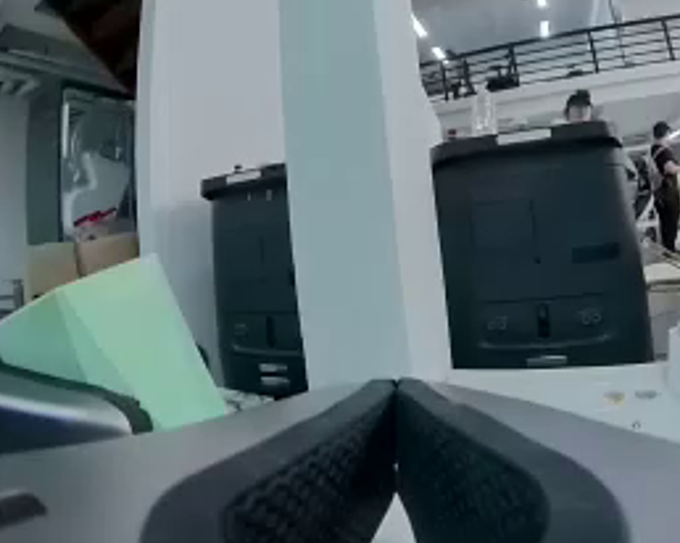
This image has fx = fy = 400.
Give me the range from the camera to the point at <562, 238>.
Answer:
In this image, the depth of the point at <562, 238> is roughly 86.3 centimeters.
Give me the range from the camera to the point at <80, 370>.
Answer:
In this image, the depth of the point at <80, 370> is roughly 10.8 centimeters.
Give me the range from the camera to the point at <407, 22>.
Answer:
In this image, the depth of the point at <407, 22> is roughly 72.3 centimeters.
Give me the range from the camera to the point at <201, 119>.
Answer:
In this image, the depth of the point at <201, 119> is roughly 137.9 centimeters.
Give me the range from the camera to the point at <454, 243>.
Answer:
In this image, the depth of the point at <454, 243> is roughly 99.0 centimeters.
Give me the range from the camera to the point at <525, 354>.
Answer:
In this image, the depth of the point at <525, 354> is roughly 93.9 centimeters.
